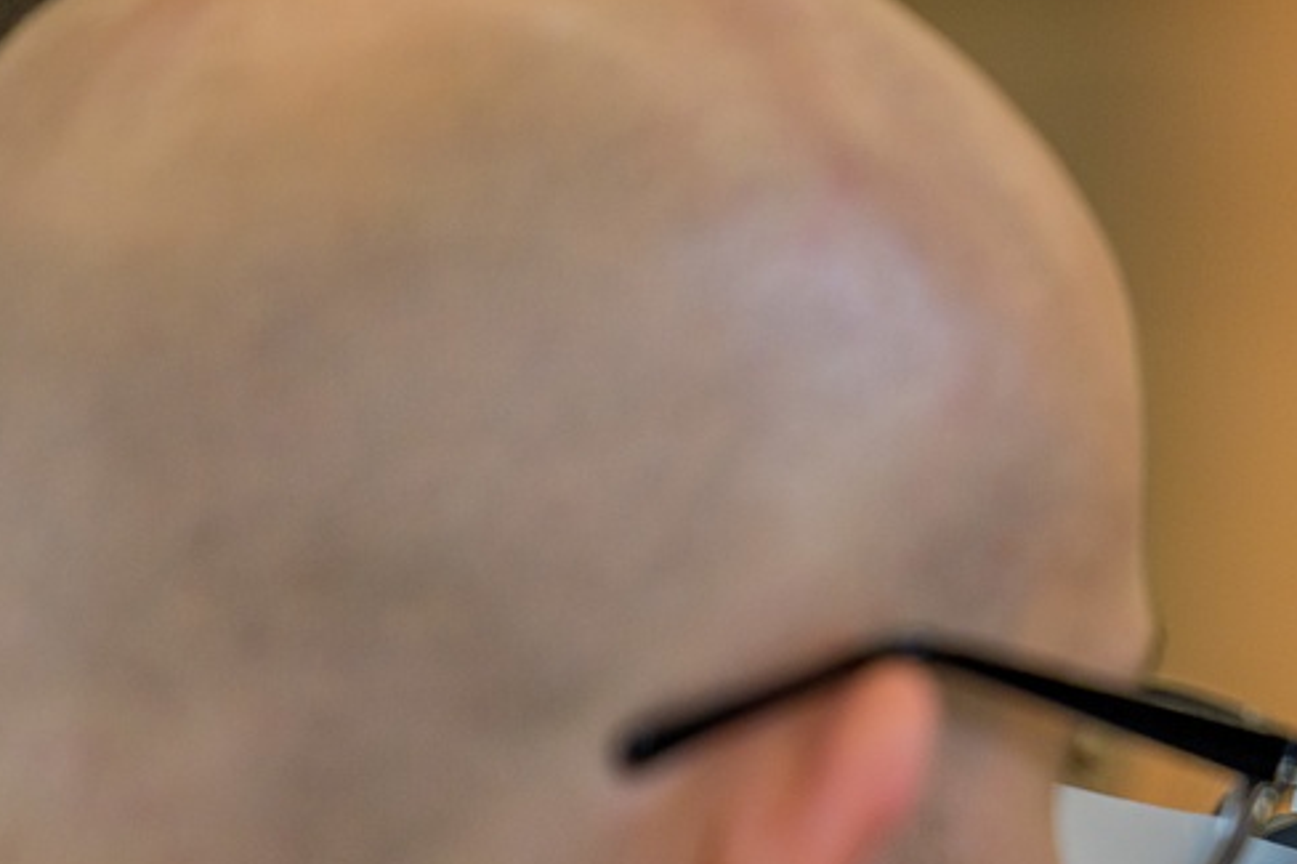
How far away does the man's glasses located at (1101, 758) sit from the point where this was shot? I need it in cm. About 62.2cm.
